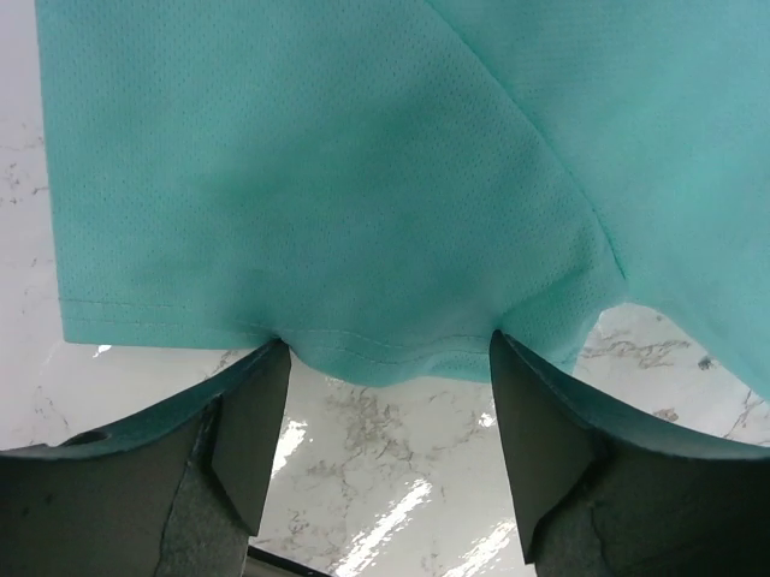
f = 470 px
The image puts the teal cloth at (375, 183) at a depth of 131 millimeters.
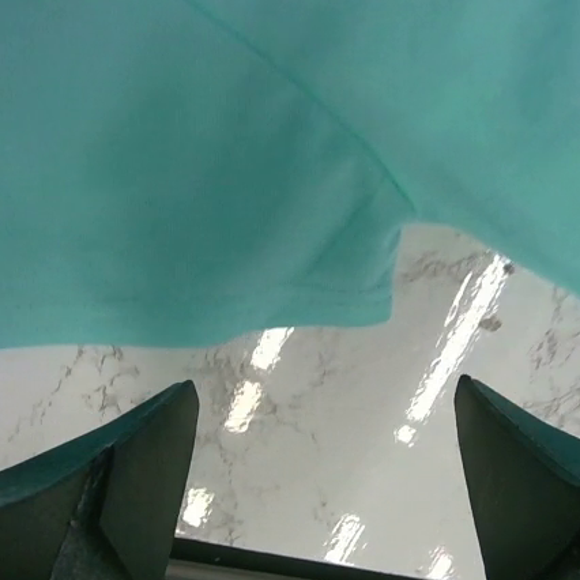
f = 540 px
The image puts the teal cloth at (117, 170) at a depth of 167 millimeters.
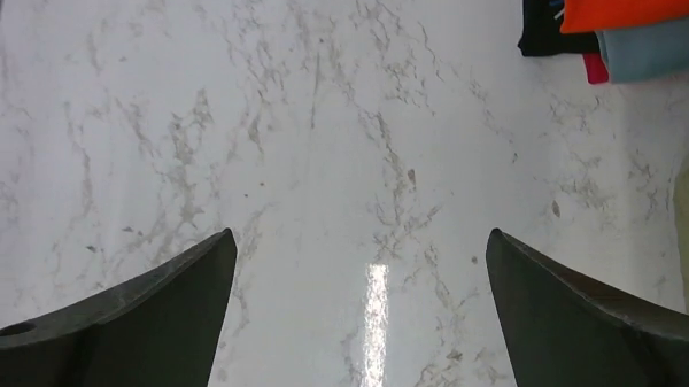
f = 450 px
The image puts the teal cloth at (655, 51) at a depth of 300 millimeters.
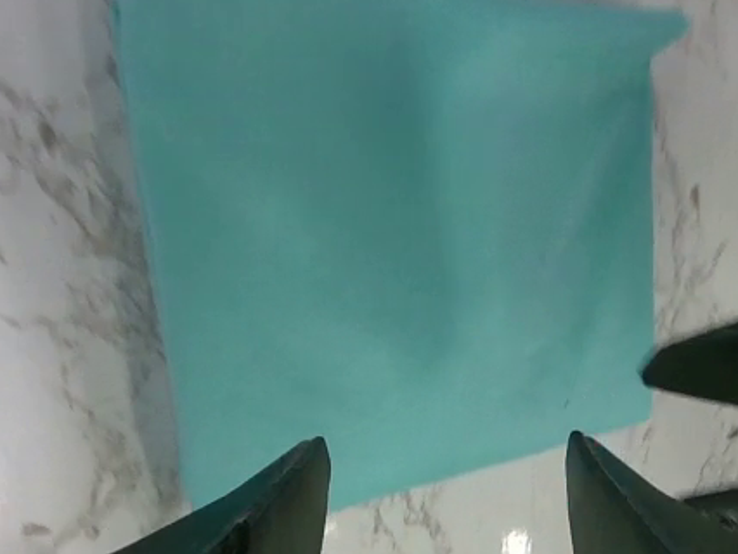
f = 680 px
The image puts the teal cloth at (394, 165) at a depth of 255 millimeters.
